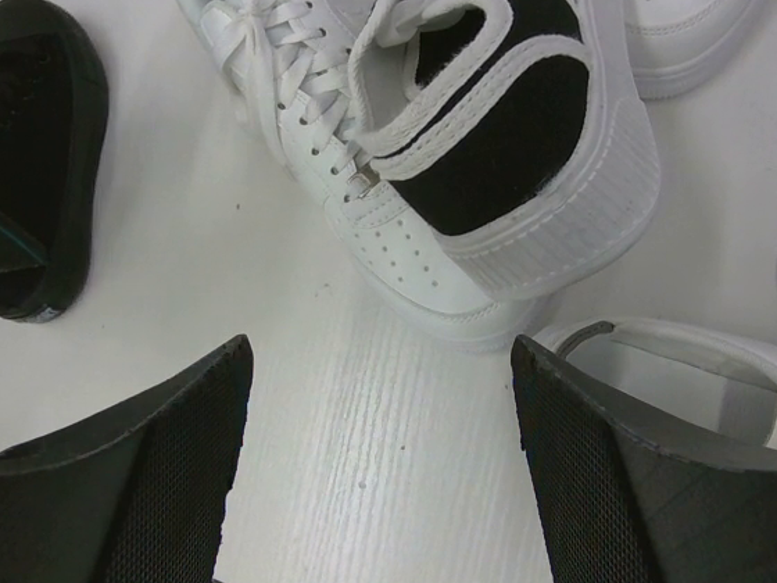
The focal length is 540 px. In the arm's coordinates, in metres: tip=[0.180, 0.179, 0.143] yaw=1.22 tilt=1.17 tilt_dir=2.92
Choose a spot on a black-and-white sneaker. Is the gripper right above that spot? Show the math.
Black-and-white sneaker: at (514, 133)
Where the gripper would land: (465, 387)
Gap right in the picture ~ 0.041 m
Gap up in the picture ~ 0.057 m
Picture right, in the arm's axes = (cos(yaw), sin(yaw)) = (cos(1.22), sin(1.22)) = (0.344, 0.939)
Picture up, in the arm's axes = (-sin(yaw), cos(yaw)) = (-0.939, 0.344)
Move = gap right * picture right + gap up * picture up = 0.041 * (0.344, 0.939) + 0.057 * (-0.939, 0.344) = (-0.039, 0.058) m
Goal = tip + move = (0.180, 0.179) + (-0.039, 0.058) = (0.141, 0.237) m
Distance to move = sqrt((-0.039)**2 + 0.058**2) = 0.070 m
Lined up (within 0.02 m)? 0.070 >= 0.02, so no
